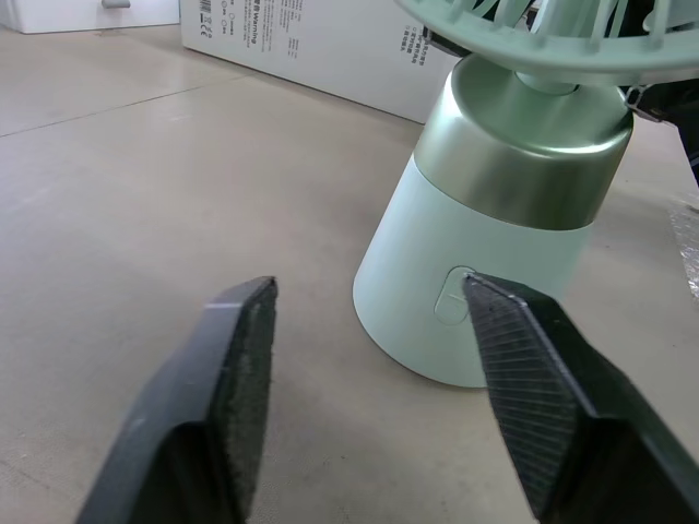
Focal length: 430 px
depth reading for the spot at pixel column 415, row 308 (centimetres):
14.6
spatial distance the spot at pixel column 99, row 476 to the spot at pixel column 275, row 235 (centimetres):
15.2
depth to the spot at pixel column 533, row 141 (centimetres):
11.7
